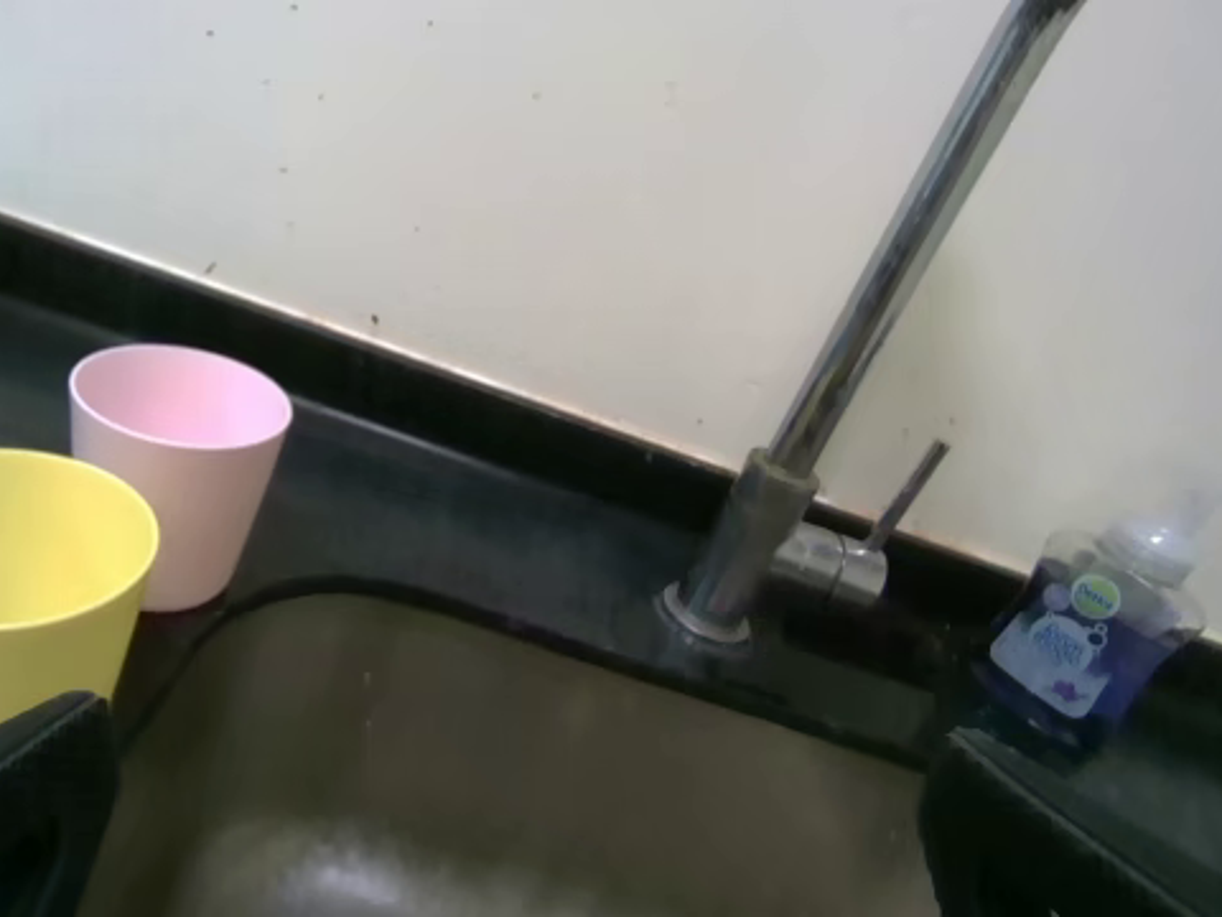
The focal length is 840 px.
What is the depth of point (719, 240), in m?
0.47
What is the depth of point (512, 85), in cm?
44.0
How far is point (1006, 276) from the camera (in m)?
0.46
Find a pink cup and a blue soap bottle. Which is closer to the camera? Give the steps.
Pink cup: pixel (179, 416), depth ≈ 34.1 cm
Blue soap bottle: pixel (1101, 620), depth ≈ 44.1 cm
Depths: 34.1 < 44.1
Answer: pink cup
